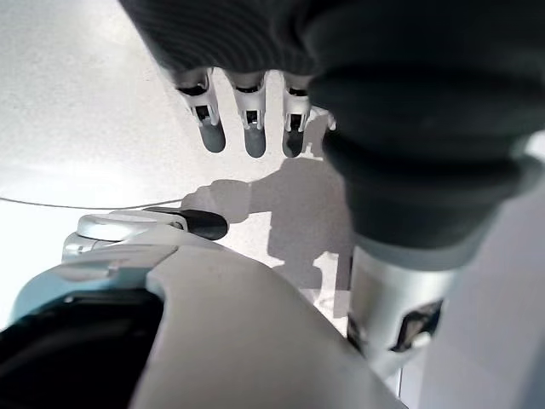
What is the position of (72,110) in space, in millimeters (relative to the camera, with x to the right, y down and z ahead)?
(-429, -256, 580)

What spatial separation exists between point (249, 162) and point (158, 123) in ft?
0.777

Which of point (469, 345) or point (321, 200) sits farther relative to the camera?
point (321, 200)

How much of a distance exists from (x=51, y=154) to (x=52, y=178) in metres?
0.051

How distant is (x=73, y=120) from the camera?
581 millimetres

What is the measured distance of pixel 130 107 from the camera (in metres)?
0.618

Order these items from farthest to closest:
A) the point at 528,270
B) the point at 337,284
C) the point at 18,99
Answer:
1. the point at 337,284
2. the point at 18,99
3. the point at 528,270

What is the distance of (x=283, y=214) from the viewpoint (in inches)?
28.93

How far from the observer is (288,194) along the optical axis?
0.737m

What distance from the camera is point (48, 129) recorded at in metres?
0.567

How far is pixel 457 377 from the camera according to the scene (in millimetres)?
484

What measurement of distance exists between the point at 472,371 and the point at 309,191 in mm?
518

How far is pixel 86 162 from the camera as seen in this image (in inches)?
23.20

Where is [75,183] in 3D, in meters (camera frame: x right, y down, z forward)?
(-0.426, -0.096, 0.584)

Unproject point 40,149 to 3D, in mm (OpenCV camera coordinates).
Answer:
(-485, -165, 563)

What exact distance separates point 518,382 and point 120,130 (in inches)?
34.47

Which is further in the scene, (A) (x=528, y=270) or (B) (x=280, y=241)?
(B) (x=280, y=241)

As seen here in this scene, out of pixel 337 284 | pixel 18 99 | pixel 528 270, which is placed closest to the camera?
pixel 528 270

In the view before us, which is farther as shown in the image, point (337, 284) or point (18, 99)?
point (337, 284)

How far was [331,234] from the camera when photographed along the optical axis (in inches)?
30.57

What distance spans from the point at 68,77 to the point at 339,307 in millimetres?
897

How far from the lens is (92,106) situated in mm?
592
